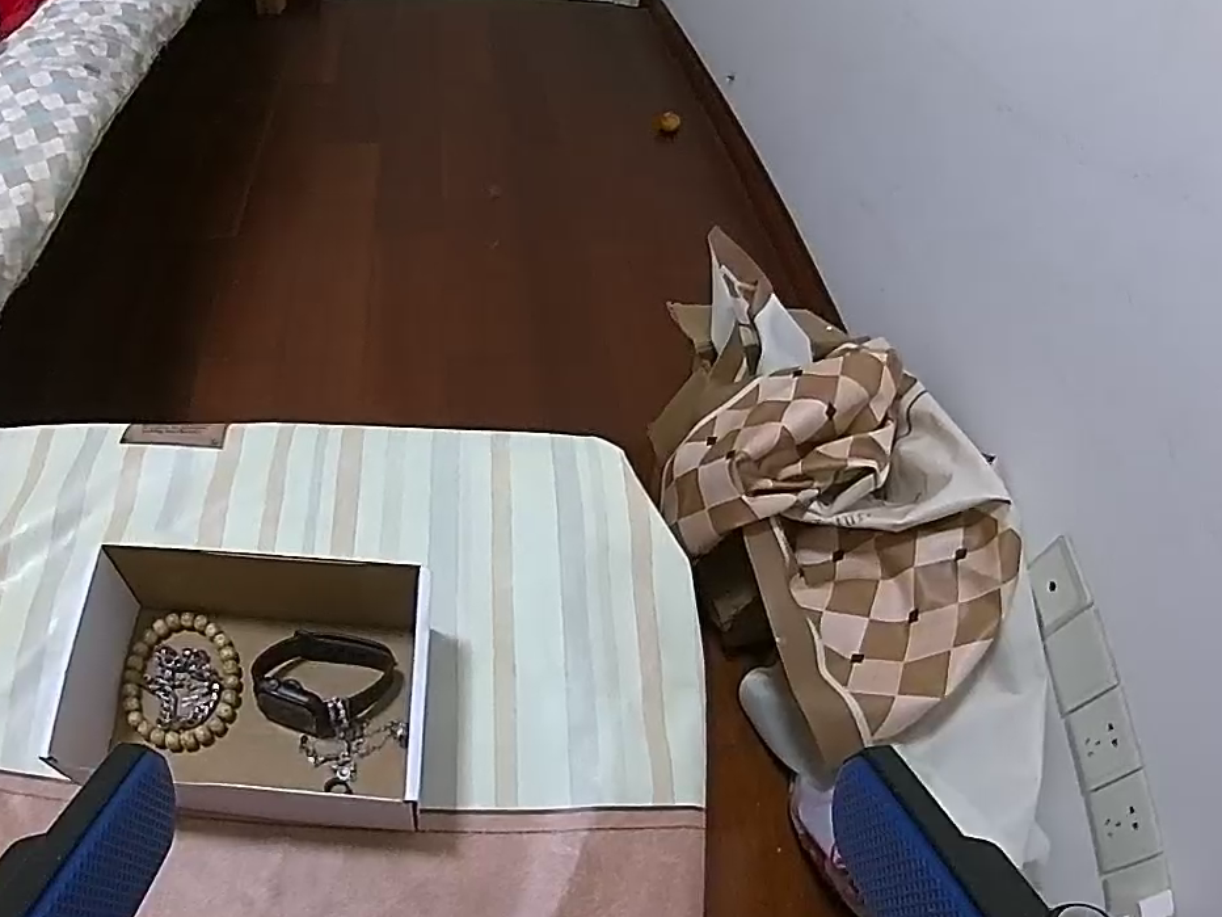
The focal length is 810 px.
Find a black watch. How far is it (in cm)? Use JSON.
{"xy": [285, 699], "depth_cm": 38.2}
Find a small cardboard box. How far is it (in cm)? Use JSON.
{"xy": [285, 593], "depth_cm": 41.1}
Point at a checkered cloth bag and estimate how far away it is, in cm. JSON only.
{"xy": [889, 516], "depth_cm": 74.7}
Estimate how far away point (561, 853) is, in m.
0.383
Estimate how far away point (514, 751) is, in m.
0.411
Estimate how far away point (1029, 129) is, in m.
0.663
